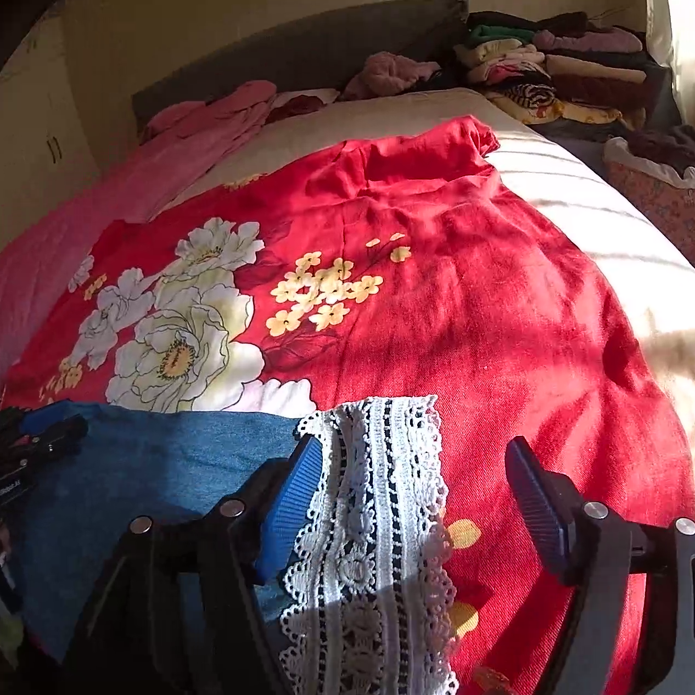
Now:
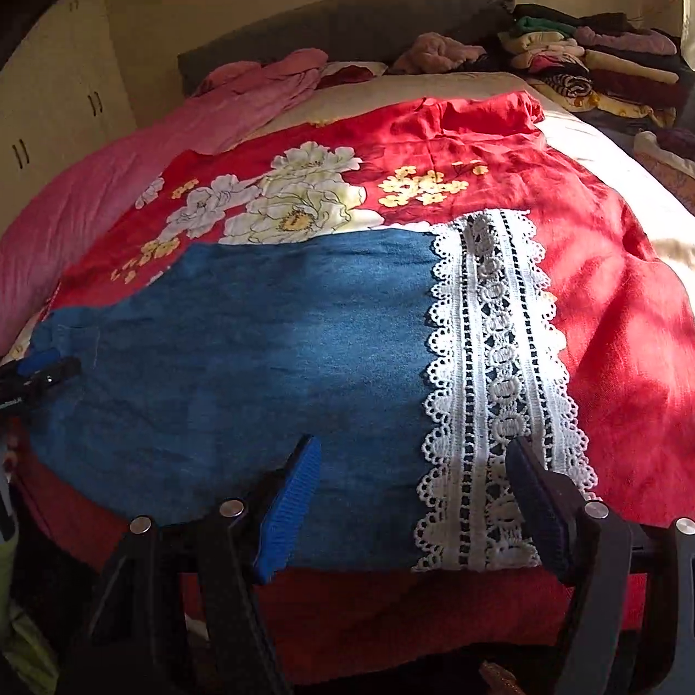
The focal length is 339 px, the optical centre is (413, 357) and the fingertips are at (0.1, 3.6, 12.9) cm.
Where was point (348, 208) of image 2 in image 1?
[230, 339]
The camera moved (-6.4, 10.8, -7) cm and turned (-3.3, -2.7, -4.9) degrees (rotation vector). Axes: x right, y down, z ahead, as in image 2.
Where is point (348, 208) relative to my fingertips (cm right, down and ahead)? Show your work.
Same point in image 1: (230, 339)
Lens distortion: too large to triangulate
Depth by eye ~ 30.8 cm
Right of the camera ~ -6.5 cm
Down from the camera ~ -14.7 cm
From the fingertips = (right, down, depth) - fingertips = (-6.5, -14.7, 30.8) - (0.1, 3.6, 12.9) = (-6.6, -18.3, 17.9) cm
Between the fingers? no
